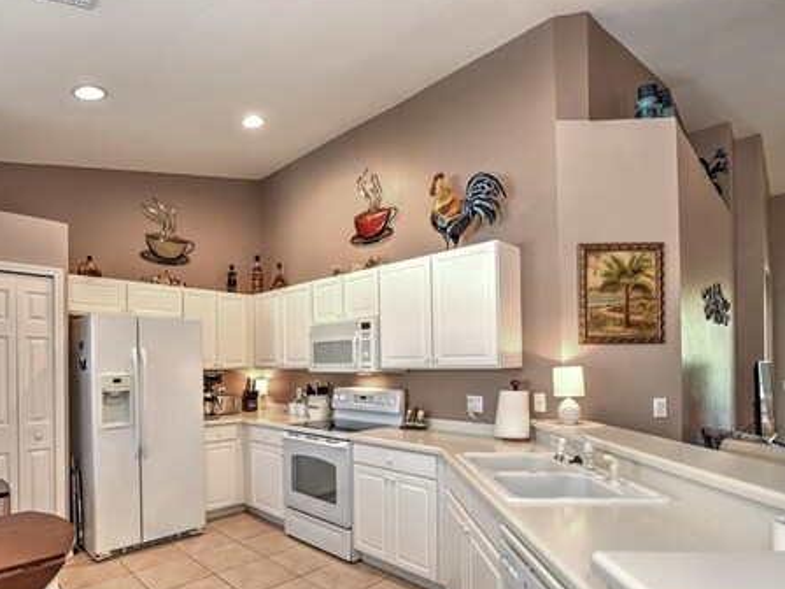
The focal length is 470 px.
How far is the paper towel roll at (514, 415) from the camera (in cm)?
287.1
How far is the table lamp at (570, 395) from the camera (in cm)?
269.5
